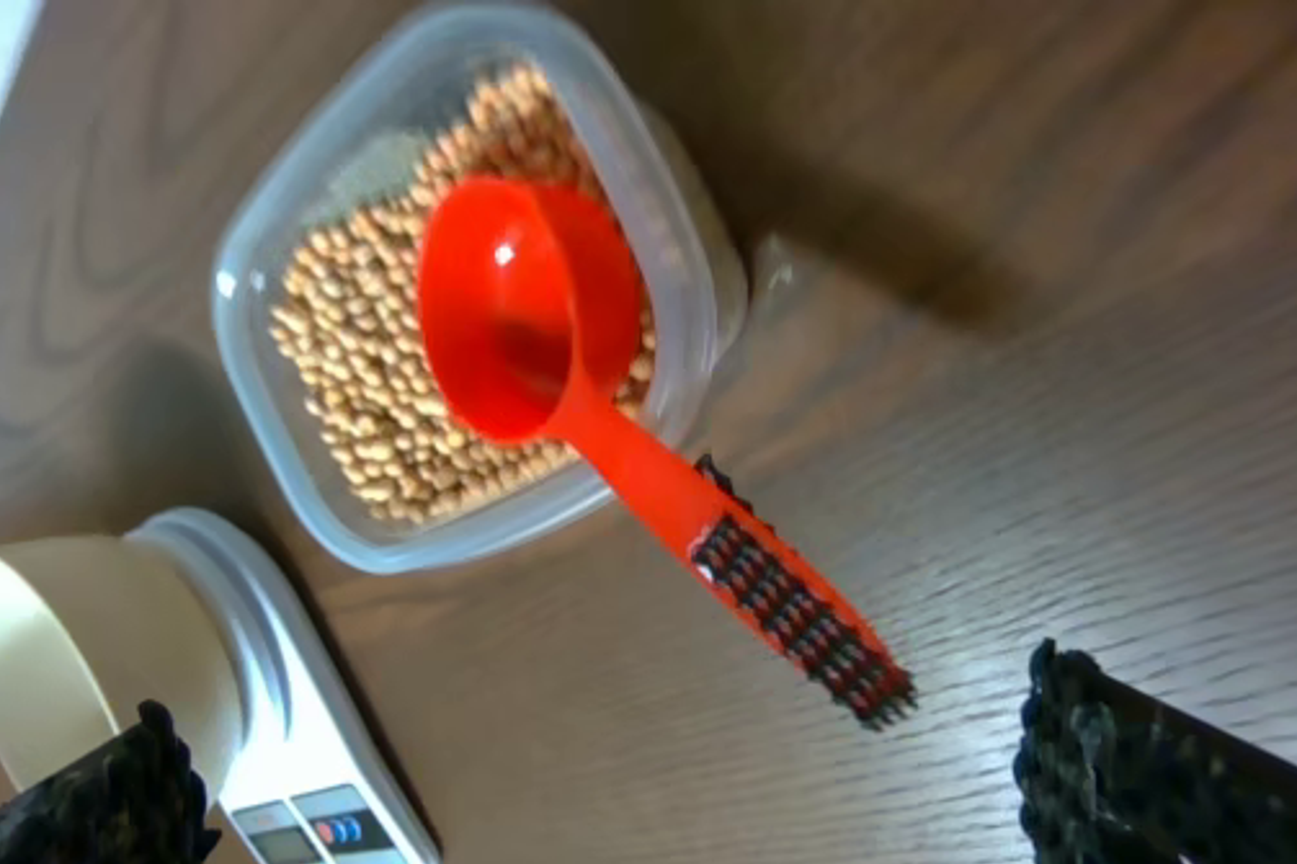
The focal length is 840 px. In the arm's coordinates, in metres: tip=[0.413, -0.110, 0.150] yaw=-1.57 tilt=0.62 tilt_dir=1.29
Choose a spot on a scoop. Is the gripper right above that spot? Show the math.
Scoop: at (527, 274)
Going straight down, the gripper lands at: (925, 458)
Gap right in the image ≈ -0.091 m
Gap up in the image ≈ 0.047 m
Image right, in the arm's axes = (cos(yaw), sin(yaw)) = (cos(-1.57), sin(-1.57)) = (0.001, -1.000)
Image up, in the arm's axes = (-sin(yaw), cos(yaw)) = (1.000, 0.001)
Move = gap right × image right + gap up × image up = -0.091 × (0.001, -1.000) + 0.047 × (1.000, 0.001) = (0.047, 0.091) m
Target = tip + move = (0.413, -0.110) + (0.047, 0.091) = (0.460, -0.019) m
Length of the move = √(0.047² + 0.091²) = 0.102 m
Lined up (within 0.02 m)? 0.102 ≥ 0.02, so no
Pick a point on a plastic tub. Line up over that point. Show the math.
Plastic tub: at (395, 101)
Going straight down, the gripper lands at: (925, 458)
Gap right in the image ≈ -0.120 m
Gap up in the image ≈ 0.089 m
Image right, in the arm's axes = (cos(yaw), sin(yaw)) = (cos(-1.57), sin(-1.57)) = (0.001, -1.000)
Image up, in the arm's axes = (-sin(yaw), cos(yaw)) = (1.000, 0.001)
Move = gap right × image right + gap up × image up = -0.120 × (0.001, -1.000) + 0.089 × (1.000, 0.001) = (0.089, 0.120) m
Target = tip + move = (0.413, -0.110) + (0.089, 0.120) = (0.502, 0.010) m
Length of the move = √(0.089² + 0.120²) = 0.149 m
Lined up before the move (within 0.02 m)? 0.149 ≥ 0.02, so no
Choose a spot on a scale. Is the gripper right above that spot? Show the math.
Scale: at (310, 798)
Going straight down, the gripper lands at: (925, 458)
Gap right in the image ≈ -0.270 m
Gap up in the image ≈ -0.218 m
Image right, in the arm's axes = (cos(yaw), sin(yaw)) = (cos(-1.57), sin(-1.57)) = (0.001, -1.000)
Image up, in the arm's axes = (-sin(yaw), cos(yaw)) = (1.000, 0.001)
Move = gap right × image right + gap up × image up = -0.270 × (0.001, -1.000) + (-0.218) × (1.000, 0.001) = (-0.218, 0.270) m
Target = tip + move = (0.413, -0.110) + (-0.218, 0.270) = (0.195, 0.160) m
Length of the move = √((-0.218)² + 0.270²) = 0.347 m
Lined up (within 0.02 m)? 0.347 ≥ 0.02, so no
